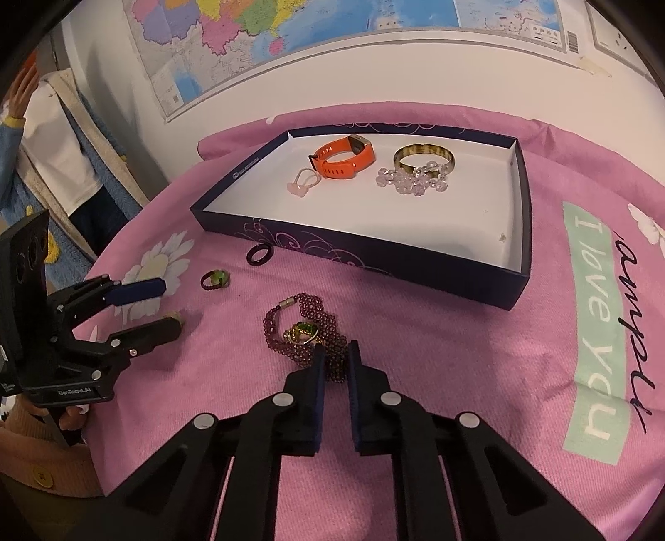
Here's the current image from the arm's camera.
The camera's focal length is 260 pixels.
1. Does the camera see pixel <438, 94> from a shorter distance than pixel <329, 499>? True or false?
False.
2. How far does pixel <217, 271> lie from the point of view of this shot, in m? No need to be exact.
0.19 m.
3. Compute the depth of pixel <257, 202> in camera coordinates. Measure in m. No need to be exact.
0.25 m.
4. What is the distance between pixel <141, 185> and pixel <438, 94>, measured point to point, in m? No need to be exact.
1.42 m.
5. how far away is pixel <166, 349> from the camera in this shot
Measure in m. No need to be exact.
0.16 m.
6. I want the one farther from the camera, pixel <217, 106> or pixel <141, 185>.
Pixel <141, 185>.
7. What distance is there between pixel <166, 349> and pixel <217, 106>, in m? No need to be exact.
0.53 m.
